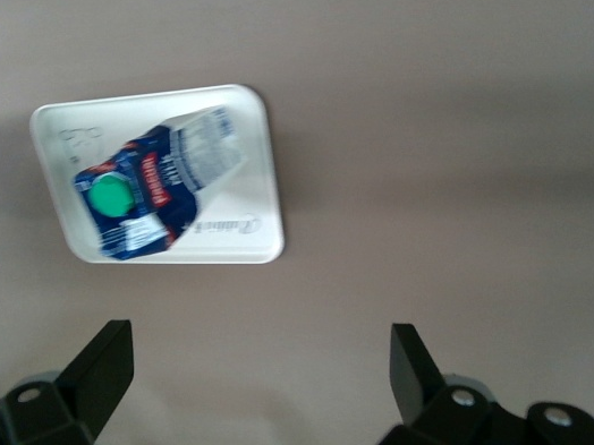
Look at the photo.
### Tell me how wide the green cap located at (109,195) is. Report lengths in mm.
Around 36 mm

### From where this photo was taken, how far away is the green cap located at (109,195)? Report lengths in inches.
Around 14 in

